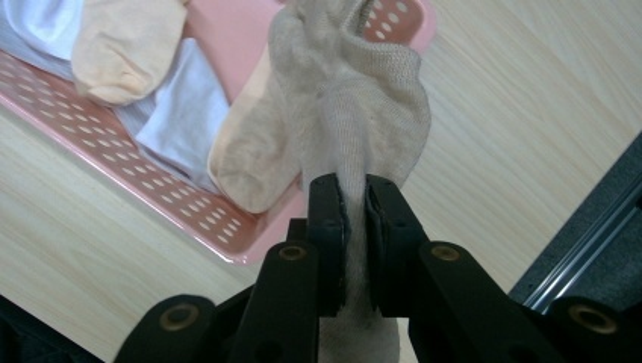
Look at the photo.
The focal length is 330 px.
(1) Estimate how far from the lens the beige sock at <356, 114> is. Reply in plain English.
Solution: Measured from the camera, the beige sock at <356, 114> is 12.8 centimeters away.
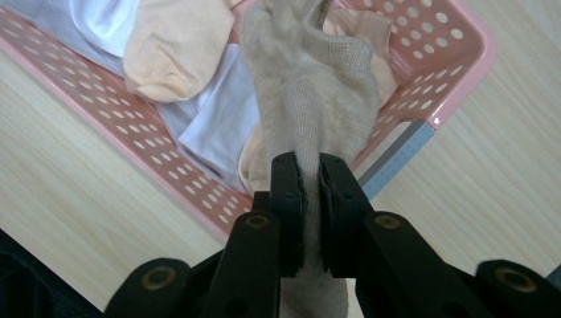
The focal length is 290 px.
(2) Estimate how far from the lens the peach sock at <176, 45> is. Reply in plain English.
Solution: Measured from the camera, the peach sock at <176, 45> is 22.7 centimeters away.
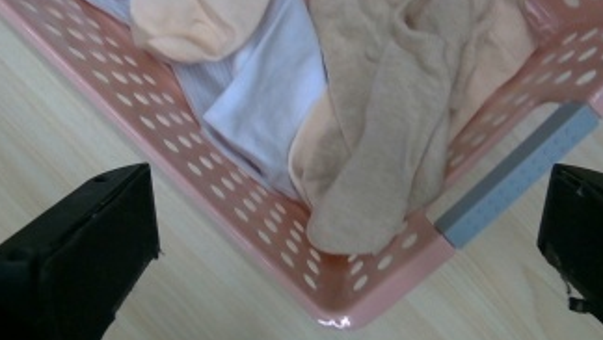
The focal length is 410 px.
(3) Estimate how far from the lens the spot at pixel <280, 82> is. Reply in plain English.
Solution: Measured from the camera, the spot at pixel <280, 82> is 22.6 centimeters away.
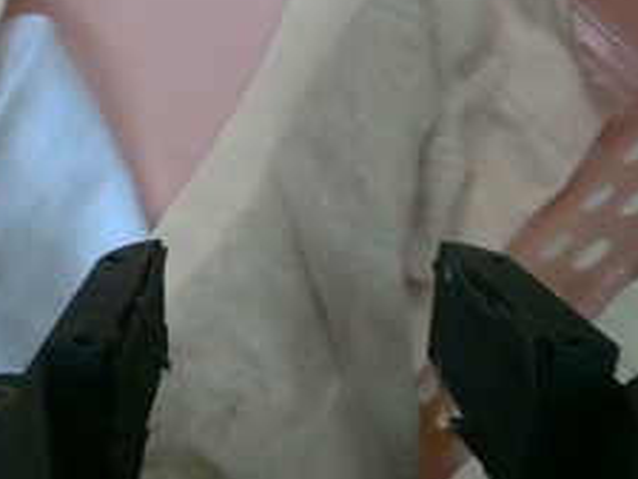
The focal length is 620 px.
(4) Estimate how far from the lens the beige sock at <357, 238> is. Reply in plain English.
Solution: Measured from the camera, the beige sock at <357, 238> is 13.2 centimeters away.
